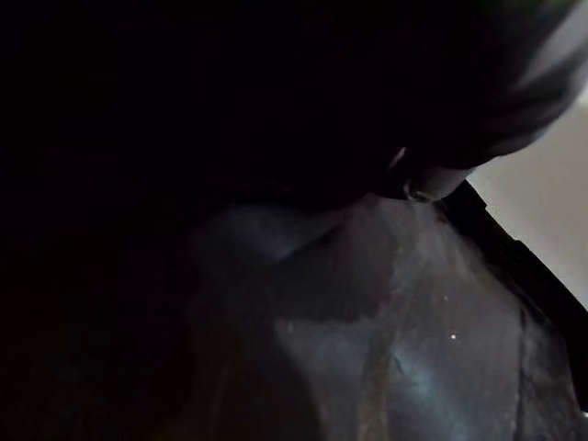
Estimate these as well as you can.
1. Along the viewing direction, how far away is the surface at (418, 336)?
Approx. 11.2 centimetres
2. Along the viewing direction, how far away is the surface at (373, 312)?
Approx. 9.9 centimetres
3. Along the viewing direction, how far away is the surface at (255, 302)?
Approx. 6.6 centimetres
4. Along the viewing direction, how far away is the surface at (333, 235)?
Approx. 9.0 centimetres
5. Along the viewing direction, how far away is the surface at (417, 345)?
Approx. 9.8 centimetres
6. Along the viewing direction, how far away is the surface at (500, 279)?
Approx. 13.0 centimetres
